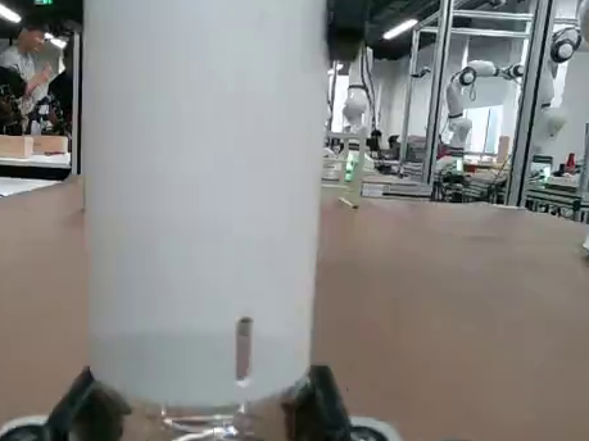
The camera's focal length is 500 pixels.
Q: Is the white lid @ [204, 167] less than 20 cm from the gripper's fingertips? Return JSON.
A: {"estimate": true}
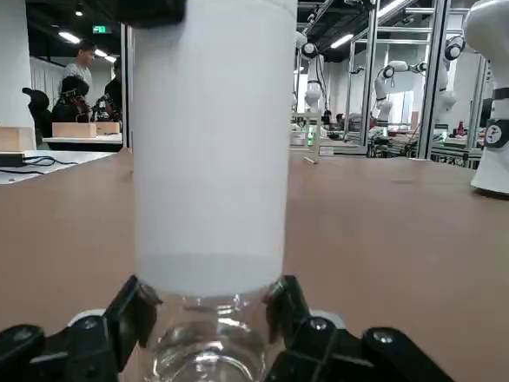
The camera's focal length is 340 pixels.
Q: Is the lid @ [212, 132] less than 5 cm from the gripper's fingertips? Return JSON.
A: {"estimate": false}
